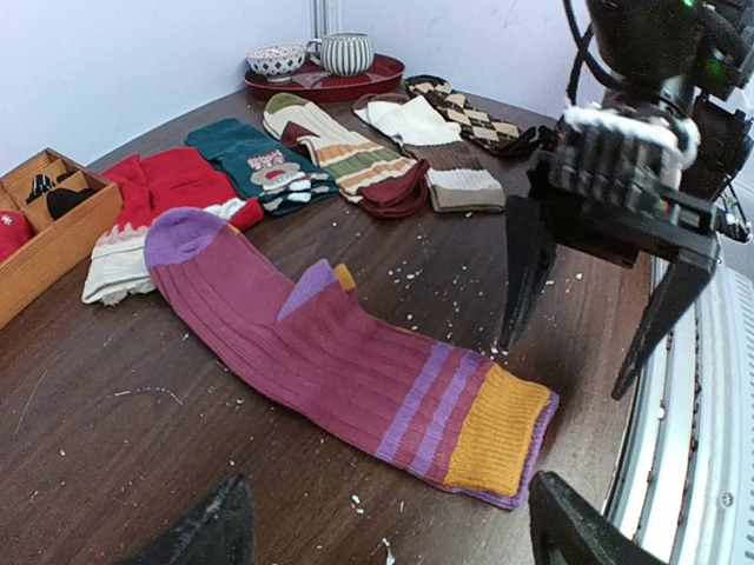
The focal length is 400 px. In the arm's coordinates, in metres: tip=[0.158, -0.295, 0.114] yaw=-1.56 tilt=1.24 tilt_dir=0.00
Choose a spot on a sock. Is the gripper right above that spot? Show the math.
Sock: pixel (417, 400)
Where the gripper would land: (385, 552)
Offset right in the picture ≈ 0.016 m
Offset up in the picture ≈ 0.082 m
Picture right, in the arm's axes = (cos(yaw), sin(yaw)) = (cos(-1.56), sin(-1.56)) = (0.011, -1.000)
Picture up, in the arm's axes = (-sin(yaw), cos(yaw)) = (1.000, 0.011)
Move = offset right × picture right + offset up × picture up = 0.016 × (0.011, -1.000) + 0.082 × (1.000, 0.011) = (0.082, -0.015) m
New position = tip + move = (0.158, -0.295) + (0.082, -0.015) = (0.240, -0.310) m
Distance to move = √(0.082² + (-0.015)²) = 0.083 m
Lined up (within 0.02 m)? 0.083 ≥ 0.02, so no
